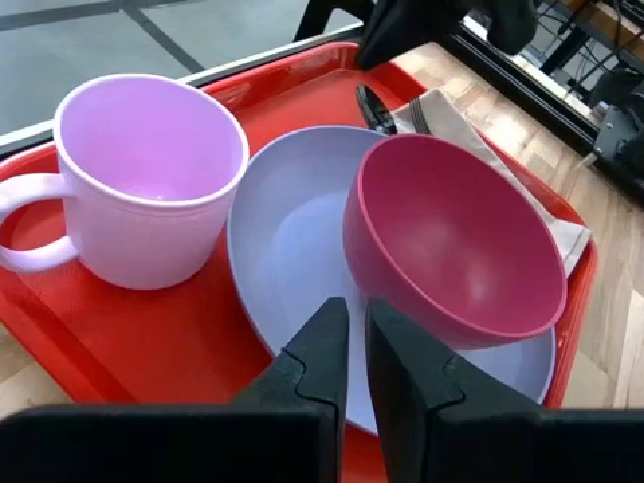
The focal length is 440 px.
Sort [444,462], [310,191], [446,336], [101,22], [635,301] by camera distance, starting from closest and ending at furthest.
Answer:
1. [444,462]
2. [446,336]
3. [310,191]
4. [635,301]
5. [101,22]

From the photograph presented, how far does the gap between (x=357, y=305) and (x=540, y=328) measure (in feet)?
0.381

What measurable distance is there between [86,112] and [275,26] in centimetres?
222.1

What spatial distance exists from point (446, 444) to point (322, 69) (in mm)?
455

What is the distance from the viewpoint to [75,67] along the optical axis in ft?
4.929

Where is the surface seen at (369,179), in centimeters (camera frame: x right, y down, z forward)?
(3.1, -4.1, 28.6)

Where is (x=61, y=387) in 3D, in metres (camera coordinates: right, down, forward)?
(-0.120, 0.067, 0.197)

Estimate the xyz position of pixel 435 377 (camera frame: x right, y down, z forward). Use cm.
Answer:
(1.7, 2.1, 6.7)

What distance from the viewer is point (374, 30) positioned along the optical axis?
0.351 meters

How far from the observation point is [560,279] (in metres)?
0.276

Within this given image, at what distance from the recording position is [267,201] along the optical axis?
0.315 meters

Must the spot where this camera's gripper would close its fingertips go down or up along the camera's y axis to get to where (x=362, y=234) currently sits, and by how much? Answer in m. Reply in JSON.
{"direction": "up", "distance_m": 0.024}

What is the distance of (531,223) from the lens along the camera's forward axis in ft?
0.999

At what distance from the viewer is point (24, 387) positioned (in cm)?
20.7

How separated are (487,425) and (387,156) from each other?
0.838 feet

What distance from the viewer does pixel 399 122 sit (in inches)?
17.79

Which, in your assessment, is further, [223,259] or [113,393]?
[223,259]

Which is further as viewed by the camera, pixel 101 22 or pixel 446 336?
pixel 101 22

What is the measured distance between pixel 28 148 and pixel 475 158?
29.6 cm

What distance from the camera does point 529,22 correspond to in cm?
28.3

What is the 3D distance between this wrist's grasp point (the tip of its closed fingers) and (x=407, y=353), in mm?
33

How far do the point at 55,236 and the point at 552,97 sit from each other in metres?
0.670

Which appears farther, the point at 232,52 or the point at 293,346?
the point at 232,52

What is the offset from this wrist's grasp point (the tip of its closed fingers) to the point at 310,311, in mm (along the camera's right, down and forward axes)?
(-17, 27, 180)

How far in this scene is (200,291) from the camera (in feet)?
0.886

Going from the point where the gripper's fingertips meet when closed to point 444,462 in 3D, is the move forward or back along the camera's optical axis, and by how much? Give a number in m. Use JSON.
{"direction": "back", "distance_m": 0.048}

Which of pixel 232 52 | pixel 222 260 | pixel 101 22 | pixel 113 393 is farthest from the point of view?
pixel 232 52
